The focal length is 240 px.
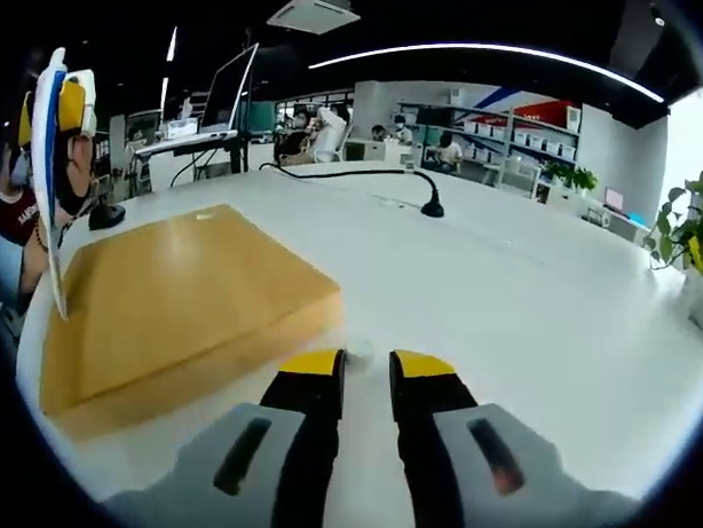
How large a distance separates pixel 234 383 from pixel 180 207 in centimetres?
37.6

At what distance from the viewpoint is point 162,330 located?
95 millimetres

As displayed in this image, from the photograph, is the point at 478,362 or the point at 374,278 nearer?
the point at 478,362

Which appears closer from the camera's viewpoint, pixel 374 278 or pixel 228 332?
pixel 228 332

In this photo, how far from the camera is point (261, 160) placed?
1.833 metres

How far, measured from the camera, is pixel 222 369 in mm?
101

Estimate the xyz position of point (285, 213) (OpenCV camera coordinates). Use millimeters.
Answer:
(-94, -71, 331)

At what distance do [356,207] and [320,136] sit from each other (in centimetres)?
230.8

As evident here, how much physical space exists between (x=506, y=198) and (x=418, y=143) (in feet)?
11.574

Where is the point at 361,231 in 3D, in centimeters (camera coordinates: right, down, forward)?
(1.2, -3.9, 29.0)

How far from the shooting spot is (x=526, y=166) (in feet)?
6.460

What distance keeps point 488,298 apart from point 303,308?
15.3 cm

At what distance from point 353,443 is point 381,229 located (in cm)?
24.9

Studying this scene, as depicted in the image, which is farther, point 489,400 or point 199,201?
point 199,201

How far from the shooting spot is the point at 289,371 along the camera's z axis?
0.294 feet

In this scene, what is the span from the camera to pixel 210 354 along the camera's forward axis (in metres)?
0.094

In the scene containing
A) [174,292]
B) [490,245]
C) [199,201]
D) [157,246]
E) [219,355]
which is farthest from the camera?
[199,201]

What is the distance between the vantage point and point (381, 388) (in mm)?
113

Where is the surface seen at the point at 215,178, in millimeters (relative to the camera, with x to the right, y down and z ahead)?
(-379, -230, 566)

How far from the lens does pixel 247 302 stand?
0.412 feet

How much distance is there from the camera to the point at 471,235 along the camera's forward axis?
308mm

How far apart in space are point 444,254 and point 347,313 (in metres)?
0.142

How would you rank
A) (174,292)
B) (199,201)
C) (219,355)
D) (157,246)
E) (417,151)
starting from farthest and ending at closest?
(417,151), (199,201), (157,246), (174,292), (219,355)
